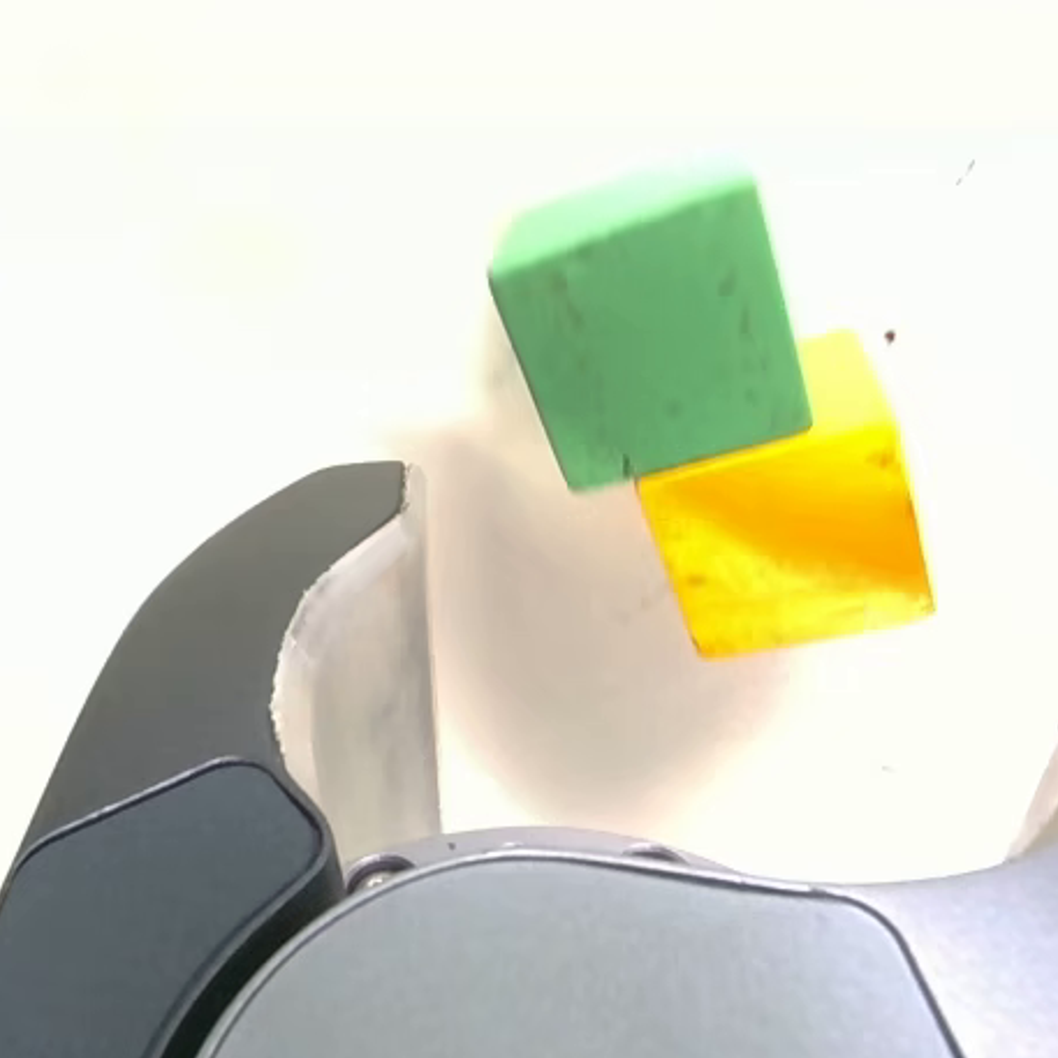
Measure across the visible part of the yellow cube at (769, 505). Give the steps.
Real size: about 4.0 cm
Edge pixels: (655, 538), (906, 466)
Size in pixels = sqrt((906 - 655)^2 + (538 - 466)^2) = 261 px
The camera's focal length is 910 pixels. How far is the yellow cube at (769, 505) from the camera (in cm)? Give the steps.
Depth = focal length * real size / size in pixels = 910 * 4.0 / 261 = 13.9 cm
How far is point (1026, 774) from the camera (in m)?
0.214
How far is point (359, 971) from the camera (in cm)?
5.6
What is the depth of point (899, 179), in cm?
15.2
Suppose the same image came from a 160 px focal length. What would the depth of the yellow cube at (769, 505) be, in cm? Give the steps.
Depth = focal length * real size / size in pixels = 160 * 4.0 / 261 = 2.5 cm
